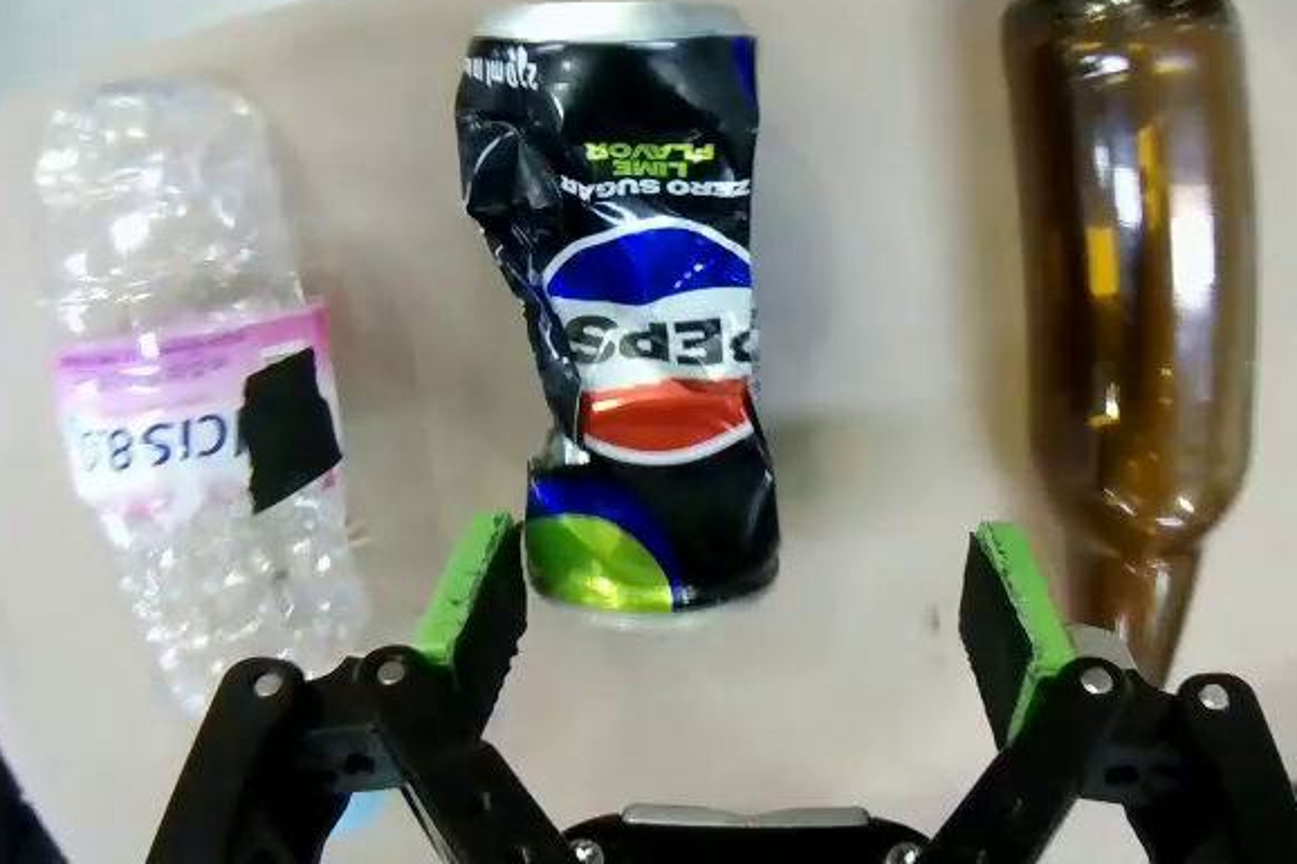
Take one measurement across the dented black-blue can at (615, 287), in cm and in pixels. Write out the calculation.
Actual size ≈ 10.2 cm
Endpoints: (601, 2), (632, 616)
Size in pixels = sqrt((632 - 601)^2 + (616 - 2)^2) = 615 px
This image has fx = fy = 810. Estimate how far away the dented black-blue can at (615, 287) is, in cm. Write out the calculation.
Distance = focal length * actual size / size in pixels = 810 * 10.2 / 615 = 13.4 cm
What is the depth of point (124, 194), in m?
0.13
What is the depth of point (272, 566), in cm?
14.9
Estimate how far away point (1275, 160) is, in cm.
17.9
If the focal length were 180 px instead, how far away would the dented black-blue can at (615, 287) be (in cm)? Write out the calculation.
Distance = focal length * actual size / size in pixels = 180 * 10.2 / 615 = 3.0 cm
